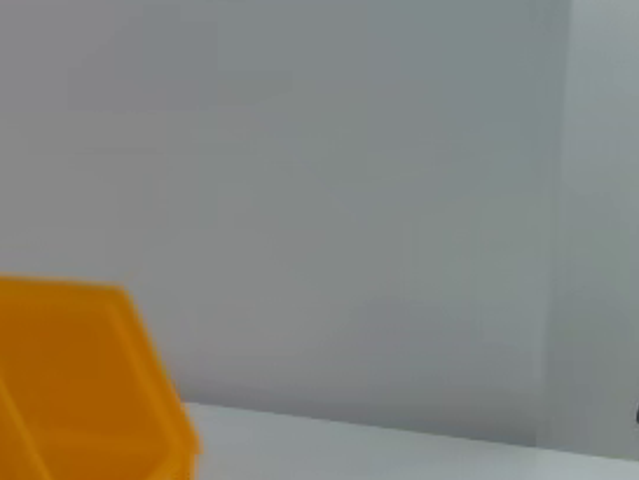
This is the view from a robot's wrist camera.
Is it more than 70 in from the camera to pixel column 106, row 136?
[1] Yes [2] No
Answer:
[2]
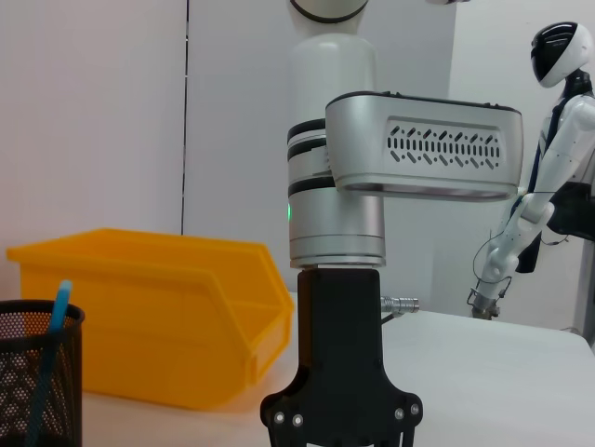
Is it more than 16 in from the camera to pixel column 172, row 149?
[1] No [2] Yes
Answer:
[2]
